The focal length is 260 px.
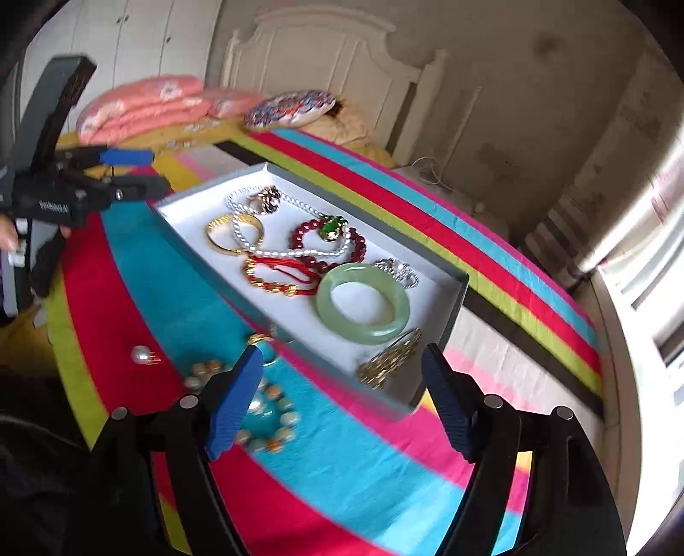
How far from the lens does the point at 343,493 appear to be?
0.126m

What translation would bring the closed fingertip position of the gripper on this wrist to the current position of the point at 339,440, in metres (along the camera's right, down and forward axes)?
(-0.004, 0.066, 0.022)

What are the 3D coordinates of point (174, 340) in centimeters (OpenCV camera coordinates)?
(-12.6, 4.3, 16.5)

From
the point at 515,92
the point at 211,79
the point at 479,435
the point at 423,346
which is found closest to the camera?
the point at 479,435

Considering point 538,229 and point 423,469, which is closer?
point 423,469

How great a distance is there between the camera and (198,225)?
249 mm

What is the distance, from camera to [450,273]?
0.267 meters

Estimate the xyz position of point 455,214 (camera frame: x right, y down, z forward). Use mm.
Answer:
(205, -124, 442)

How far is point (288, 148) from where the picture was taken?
1.519 ft

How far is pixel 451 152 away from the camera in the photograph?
0.911 metres

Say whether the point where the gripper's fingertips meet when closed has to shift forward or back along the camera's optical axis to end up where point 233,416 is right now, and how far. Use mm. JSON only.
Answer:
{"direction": "back", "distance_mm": 52}

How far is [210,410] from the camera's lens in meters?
0.068

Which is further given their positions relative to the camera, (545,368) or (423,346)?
(545,368)

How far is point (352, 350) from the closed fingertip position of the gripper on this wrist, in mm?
71

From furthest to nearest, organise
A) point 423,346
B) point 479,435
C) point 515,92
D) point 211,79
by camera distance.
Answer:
point 211,79 > point 515,92 > point 423,346 > point 479,435

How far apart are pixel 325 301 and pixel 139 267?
0.182 m

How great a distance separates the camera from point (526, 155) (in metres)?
0.771

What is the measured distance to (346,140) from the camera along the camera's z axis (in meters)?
0.985

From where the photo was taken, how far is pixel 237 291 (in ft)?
0.576

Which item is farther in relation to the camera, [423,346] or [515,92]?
[515,92]

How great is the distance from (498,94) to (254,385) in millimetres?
1180

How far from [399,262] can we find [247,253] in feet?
0.489

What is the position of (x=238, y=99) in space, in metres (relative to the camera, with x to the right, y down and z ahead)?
(-0.572, -0.995, 1.096)

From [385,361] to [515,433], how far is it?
0.459 ft

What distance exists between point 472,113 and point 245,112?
1.113 m

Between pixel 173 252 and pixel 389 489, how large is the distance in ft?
0.885

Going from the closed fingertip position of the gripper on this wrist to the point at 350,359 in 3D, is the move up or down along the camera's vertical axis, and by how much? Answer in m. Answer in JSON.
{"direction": "down", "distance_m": 0.021}
